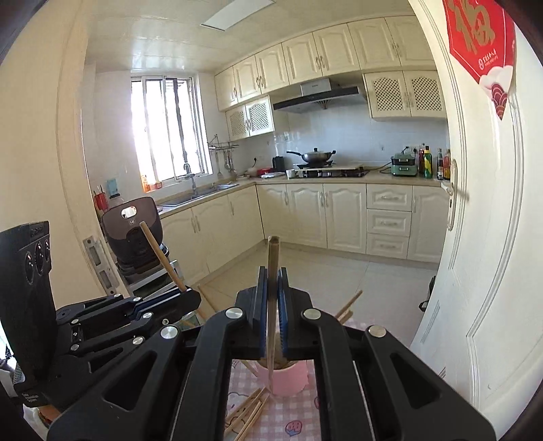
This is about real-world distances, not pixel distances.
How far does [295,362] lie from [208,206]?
1733mm

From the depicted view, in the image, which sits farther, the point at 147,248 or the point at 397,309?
the point at 397,309

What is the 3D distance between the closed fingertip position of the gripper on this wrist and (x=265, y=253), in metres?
2.218

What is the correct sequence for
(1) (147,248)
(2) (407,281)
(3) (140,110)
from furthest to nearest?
1. (3) (140,110)
2. (2) (407,281)
3. (1) (147,248)

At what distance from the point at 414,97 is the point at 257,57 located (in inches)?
67.45

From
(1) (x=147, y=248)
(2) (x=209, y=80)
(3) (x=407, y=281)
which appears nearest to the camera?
(1) (x=147, y=248)

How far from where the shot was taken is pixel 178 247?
1.608 m

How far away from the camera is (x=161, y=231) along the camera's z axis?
0.880 metres

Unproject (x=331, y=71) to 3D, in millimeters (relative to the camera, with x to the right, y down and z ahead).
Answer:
(558, -1366, 1504)

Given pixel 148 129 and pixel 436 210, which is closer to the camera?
pixel 436 210

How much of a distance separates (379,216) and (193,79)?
2.692 m

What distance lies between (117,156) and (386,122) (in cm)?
264.4

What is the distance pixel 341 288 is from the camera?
1534 mm

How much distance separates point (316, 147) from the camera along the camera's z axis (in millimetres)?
2276

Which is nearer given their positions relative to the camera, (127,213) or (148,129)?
(127,213)

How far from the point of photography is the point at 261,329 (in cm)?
7.3

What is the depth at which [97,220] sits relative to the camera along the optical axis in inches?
13.29

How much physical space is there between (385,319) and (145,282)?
4.644 ft

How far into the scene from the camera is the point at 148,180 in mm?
1930

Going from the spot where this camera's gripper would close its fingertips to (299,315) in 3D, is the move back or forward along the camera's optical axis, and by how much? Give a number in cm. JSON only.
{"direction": "back", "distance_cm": 4.7}

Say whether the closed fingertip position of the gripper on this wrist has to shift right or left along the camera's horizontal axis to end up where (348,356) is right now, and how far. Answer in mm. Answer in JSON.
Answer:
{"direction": "right", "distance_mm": 25}

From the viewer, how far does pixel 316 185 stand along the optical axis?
1891 millimetres

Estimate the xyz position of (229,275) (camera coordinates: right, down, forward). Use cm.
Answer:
(-39.9, 54.0, 198.2)

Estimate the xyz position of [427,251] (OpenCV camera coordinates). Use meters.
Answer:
(1.346, 0.264, 1.416)

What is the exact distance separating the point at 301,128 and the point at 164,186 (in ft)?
5.588

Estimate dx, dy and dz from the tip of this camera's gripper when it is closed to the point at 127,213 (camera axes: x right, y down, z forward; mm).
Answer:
(-603, -68, 608)

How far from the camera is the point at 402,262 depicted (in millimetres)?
1597
